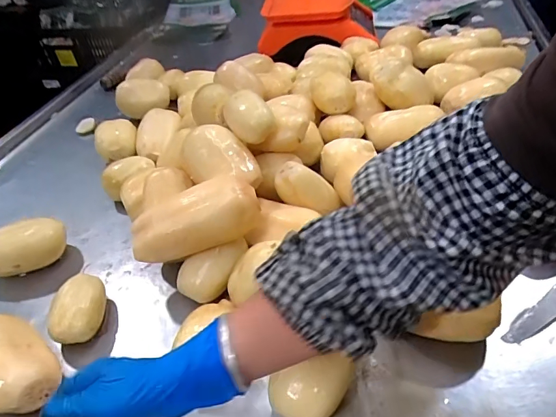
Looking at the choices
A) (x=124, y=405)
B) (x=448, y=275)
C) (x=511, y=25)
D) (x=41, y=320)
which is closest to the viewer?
(x=448, y=275)

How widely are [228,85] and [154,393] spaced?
644 mm

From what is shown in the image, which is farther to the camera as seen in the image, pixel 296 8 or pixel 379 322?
pixel 296 8

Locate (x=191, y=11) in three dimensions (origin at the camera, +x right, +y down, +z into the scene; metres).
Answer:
(-0.311, -0.706, 1.458)

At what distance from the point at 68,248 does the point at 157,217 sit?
0.756ft

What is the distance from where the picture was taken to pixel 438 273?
28.8cm

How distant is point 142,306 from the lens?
1.783 ft

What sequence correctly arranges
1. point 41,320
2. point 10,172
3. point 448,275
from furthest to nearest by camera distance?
point 10,172, point 41,320, point 448,275

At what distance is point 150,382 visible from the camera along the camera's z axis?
1.043 ft

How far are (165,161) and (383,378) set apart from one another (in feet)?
1.618

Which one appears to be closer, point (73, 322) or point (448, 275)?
point (448, 275)

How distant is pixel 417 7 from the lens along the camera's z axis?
122.9 cm

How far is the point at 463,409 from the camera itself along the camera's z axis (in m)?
0.397

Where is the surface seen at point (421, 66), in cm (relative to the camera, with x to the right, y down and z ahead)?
(31.2, -30.9, 88.5)

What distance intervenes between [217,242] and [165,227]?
2.55 inches

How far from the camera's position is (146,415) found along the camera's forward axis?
323 mm

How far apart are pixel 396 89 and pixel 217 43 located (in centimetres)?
75.2

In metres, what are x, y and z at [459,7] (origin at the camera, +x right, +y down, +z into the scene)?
(0.527, -0.584, 1.182)

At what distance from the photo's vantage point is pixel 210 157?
0.551 m

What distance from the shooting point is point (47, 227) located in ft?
1.897

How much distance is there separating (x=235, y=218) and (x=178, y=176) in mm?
124

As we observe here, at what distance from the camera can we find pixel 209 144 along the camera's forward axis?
55.4 centimetres

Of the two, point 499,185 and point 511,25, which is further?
point 511,25
